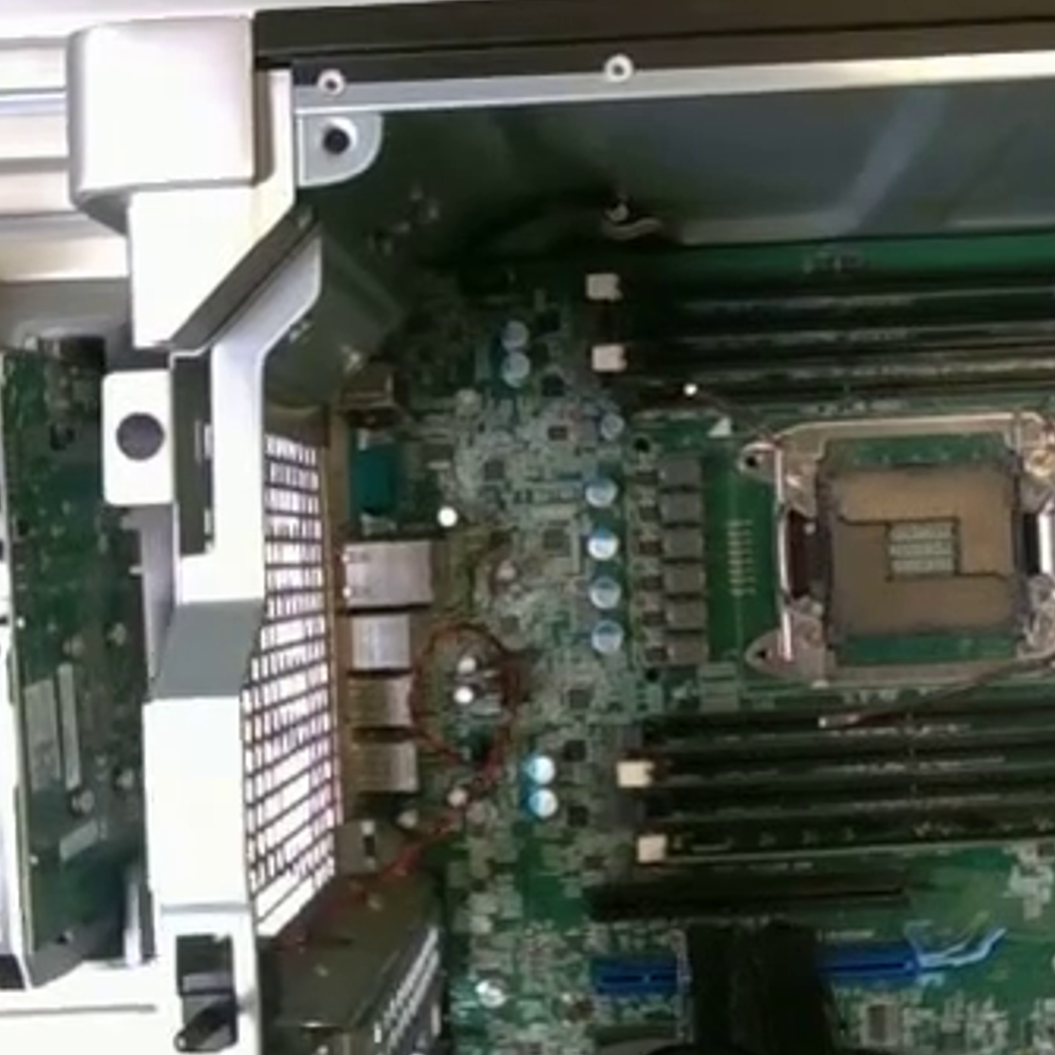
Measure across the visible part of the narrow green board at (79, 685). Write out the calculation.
True size ≈ 16.2 cm
Opposite edges: (56, 345), (98, 958)
Size in pixels = √((98 − 56)² + (958 − 345)²) = 614 px
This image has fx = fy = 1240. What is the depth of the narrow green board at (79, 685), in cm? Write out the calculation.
Distance = focal length × true size ÷ size in pixels = 1240 × 16.2 ÷ 614 = 32.7 cm
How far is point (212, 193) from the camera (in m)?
0.215
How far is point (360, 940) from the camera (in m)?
0.297
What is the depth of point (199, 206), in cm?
21.5
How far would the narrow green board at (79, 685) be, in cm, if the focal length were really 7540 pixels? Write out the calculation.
Distance = focal length × true size ÷ size in pixels = 7540 × 16.2 ÷ 614 = 198.9 cm
